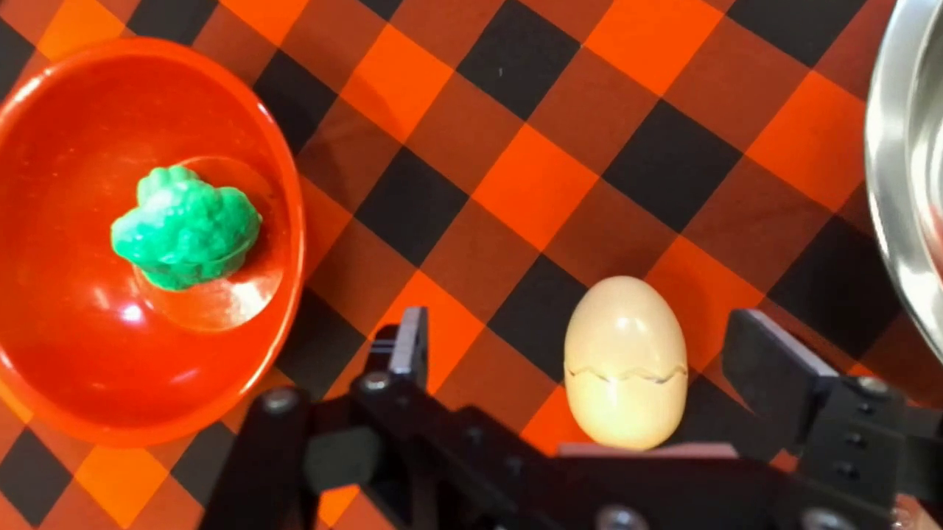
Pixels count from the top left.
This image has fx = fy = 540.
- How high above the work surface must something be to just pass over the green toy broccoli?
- It reaches 6 cm.
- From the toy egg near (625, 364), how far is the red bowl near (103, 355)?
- It comes to 24 cm.
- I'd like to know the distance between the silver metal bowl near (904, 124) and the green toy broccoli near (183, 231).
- Somewhere around 25 cm.
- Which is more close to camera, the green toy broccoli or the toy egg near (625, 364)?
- The closer one is the toy egg.
